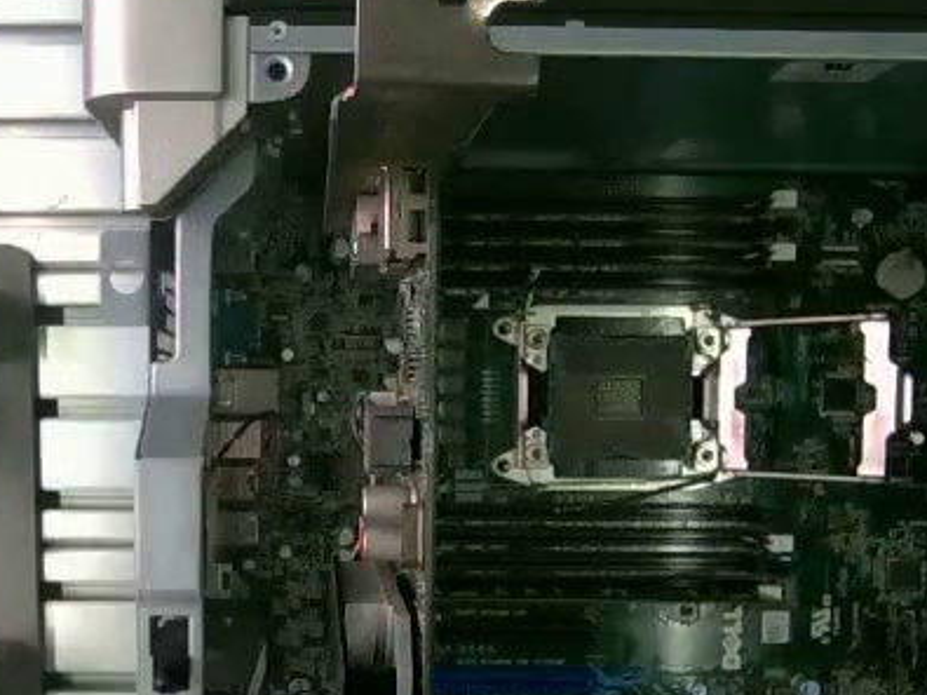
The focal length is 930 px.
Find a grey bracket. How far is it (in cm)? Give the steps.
Position in the image: (165, 57)
Opposite edges: (85, 92), (245, 92)
Span in pixels = 245 − 85 = 160 px
Actual span ≈ 4.0 cm
Depth = focal length × actual span / span in pixels = 930 × 4.0 / 160 = 23.2 cm
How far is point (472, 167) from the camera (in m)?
0.372
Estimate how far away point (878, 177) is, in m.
0.370
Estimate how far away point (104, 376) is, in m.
0.398
